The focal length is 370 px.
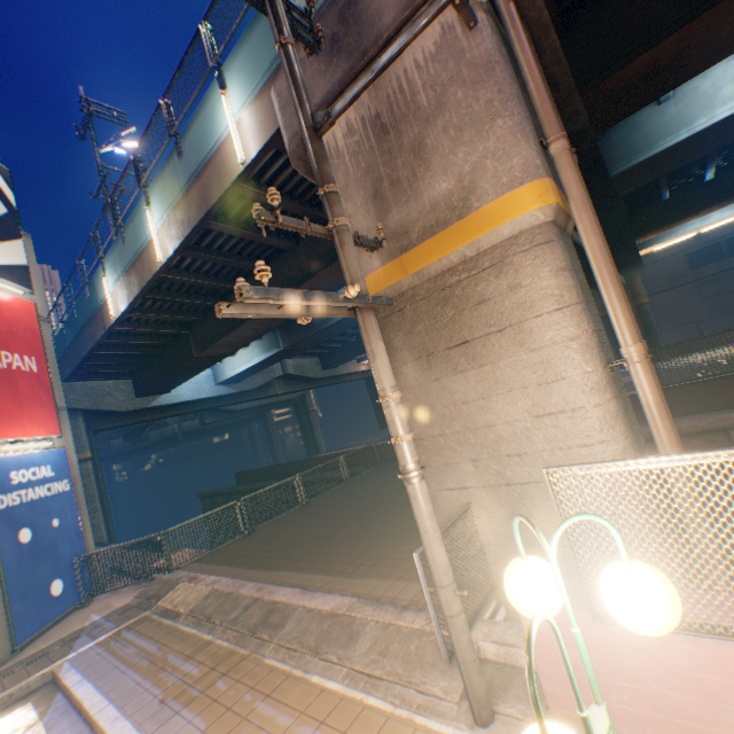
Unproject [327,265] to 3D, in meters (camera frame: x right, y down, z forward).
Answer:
(-1.30, -3.34, 12.07)

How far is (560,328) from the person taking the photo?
4273mm

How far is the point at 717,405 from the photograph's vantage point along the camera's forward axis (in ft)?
33.8

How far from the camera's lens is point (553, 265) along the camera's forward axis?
4.30m

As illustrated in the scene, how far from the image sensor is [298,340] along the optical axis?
2145 centimetres

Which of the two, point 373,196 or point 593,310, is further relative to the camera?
point 373,196

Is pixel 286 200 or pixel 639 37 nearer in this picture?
pixel 639 37

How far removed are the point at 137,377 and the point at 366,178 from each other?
23.2 meters

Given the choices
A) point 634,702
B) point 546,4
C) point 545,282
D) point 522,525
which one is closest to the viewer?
point 634,702

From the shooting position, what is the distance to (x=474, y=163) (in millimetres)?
4617

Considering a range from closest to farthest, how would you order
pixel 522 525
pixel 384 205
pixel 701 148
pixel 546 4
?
pixel 522 525
pixel 384 205
pixel 546 4
pixel 701 148

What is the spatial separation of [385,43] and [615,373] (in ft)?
18.1

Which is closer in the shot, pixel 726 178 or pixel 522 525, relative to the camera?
pixel 522 525

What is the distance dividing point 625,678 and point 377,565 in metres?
4.66

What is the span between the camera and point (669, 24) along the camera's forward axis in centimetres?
642

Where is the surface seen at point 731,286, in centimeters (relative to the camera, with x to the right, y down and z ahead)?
(3284, -729, 3309)

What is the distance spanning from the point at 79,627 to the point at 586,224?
1302cm

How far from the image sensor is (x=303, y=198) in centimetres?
1089

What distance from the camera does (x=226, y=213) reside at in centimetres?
1081

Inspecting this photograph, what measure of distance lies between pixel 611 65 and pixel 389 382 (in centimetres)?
805

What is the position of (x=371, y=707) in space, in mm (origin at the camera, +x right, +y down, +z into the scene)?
(44, 3686, 3979)

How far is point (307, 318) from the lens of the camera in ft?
11.9

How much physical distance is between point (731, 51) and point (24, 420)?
18.5 metres
